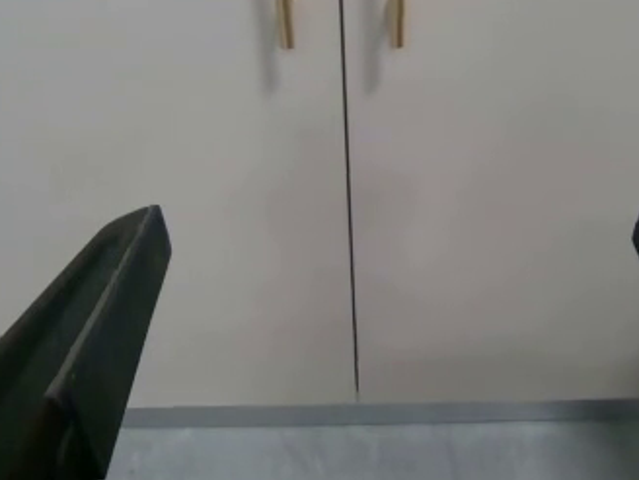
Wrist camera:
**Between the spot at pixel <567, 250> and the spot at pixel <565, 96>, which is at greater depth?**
The spot at pixel <567, 250>

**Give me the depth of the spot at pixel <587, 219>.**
581 mm

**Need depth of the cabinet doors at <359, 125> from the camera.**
538 mm

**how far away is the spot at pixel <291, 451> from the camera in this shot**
840 mm

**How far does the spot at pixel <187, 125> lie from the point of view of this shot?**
543 mm

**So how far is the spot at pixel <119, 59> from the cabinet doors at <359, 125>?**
199 mm

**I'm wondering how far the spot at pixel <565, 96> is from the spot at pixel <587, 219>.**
132 mm

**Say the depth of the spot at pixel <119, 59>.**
511 mm

